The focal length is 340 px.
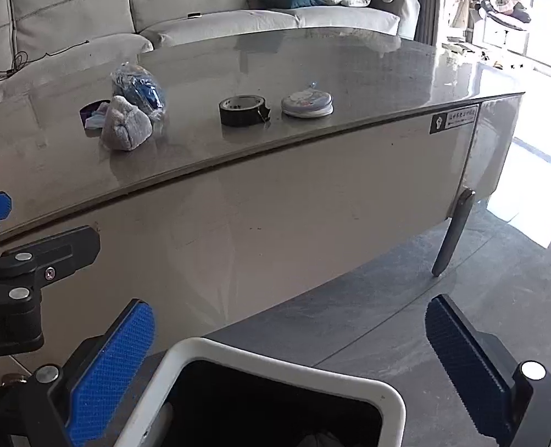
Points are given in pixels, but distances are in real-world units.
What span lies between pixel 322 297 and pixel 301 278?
24.1 cm

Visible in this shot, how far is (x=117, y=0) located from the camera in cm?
145.7

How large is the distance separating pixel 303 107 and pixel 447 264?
532mm

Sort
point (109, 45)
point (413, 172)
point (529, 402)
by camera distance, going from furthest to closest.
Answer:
point (109, 45), point (413, 172), point (529, 402)

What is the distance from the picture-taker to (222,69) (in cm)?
50.9

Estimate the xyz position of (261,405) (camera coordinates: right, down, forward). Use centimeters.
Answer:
(-1.5, 17.7, 29.4)

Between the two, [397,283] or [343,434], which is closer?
[343,434]

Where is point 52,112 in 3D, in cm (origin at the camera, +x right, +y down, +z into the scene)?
(-36.7, -17.6, 44.1)

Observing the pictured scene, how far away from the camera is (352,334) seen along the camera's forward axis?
591 millimetres

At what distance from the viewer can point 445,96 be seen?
393mm

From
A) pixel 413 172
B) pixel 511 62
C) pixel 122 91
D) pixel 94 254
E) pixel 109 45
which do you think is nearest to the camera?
pixel 94 254

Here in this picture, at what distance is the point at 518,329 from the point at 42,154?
85.7cm

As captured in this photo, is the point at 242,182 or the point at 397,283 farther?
the point at 397,283

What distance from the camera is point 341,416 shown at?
0.264 meters

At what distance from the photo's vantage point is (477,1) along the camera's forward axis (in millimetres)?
2438

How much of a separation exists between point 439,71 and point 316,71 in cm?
23.4

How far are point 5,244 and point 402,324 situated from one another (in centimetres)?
63.0

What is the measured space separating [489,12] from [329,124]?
11.406ft

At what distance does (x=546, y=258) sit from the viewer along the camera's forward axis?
681 mm

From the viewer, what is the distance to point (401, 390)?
49.1cm

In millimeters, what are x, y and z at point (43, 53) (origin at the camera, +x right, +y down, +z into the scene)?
(-1271, -898, 1329)

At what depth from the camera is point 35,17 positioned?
1.249 meters

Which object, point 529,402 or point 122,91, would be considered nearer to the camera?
point 529,402
